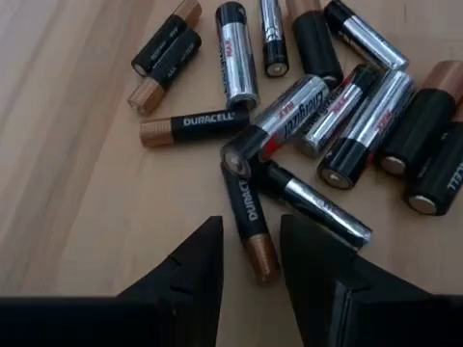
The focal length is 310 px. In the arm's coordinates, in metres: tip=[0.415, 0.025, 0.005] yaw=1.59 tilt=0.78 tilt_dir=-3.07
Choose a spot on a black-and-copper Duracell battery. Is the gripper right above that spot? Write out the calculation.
Black-and-copper Duracell battery: pixel (431, 193)
Going straight down, the gripper lands at: (247, 230)
Gap right in the image ≈ 0.059 m
Gap up in the image ≈ 0.008 m
Image right, in the arm's axes = (cos(yaw), sin(yaw)) = (cos(1.59), sin(1.59)) = (-0.019, 1.000)
Image up, in the arm's axes = (-sin(yaw), cos(yaw)) = (-1.000, -0.019)
Move = gap right × image right + gap up × image up = 0.059 × (-0.019, 1.000) + 0.008 × (-1.000, -0.019) = (-0.009, 0.059) m
New position = tip + move = (0.415, 0.025) + (-0.009, 0.059) = (0.406, 0.084) m
Length of the move = √((-0.009)² + 0.059²) = 0.060 m
Lined up (within 0.02 m)? 0.060 ≥ 0.02, so no
